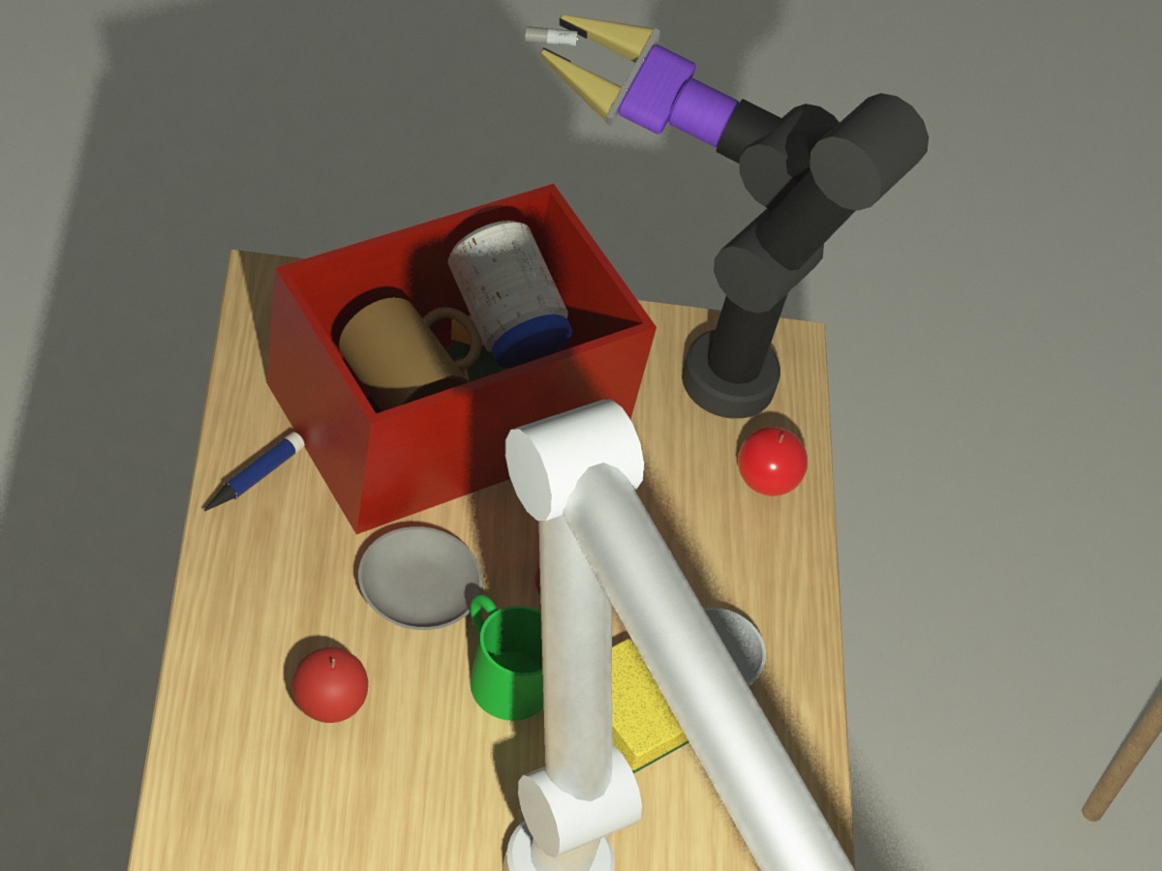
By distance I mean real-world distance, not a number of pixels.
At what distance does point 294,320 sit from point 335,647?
0.315m

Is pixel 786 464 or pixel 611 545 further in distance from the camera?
pixel 786 464

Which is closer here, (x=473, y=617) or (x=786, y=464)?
(x=473, y=617)

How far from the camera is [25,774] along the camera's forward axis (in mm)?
2837

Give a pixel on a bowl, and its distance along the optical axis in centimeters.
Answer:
[419, 578], 212.1 centimeters

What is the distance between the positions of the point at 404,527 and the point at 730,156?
1.545 feet

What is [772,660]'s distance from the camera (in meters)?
2.131

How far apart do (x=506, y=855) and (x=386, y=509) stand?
0.375 metres

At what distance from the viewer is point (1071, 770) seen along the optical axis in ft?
10.123

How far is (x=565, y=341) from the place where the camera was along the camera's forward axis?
7.053 ft

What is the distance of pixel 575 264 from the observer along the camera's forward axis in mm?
2225

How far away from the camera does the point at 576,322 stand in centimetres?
226.4

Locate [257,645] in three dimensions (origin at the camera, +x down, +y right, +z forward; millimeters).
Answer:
(190, -293, 2053)

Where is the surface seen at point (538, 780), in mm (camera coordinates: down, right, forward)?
(278, -34, 1825)

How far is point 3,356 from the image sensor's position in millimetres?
3233

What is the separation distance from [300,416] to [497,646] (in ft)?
1.000

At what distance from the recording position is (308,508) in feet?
7.068

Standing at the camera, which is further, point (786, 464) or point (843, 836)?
point (786, 464)

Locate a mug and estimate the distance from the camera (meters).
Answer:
(404, 352), 2.108 meters
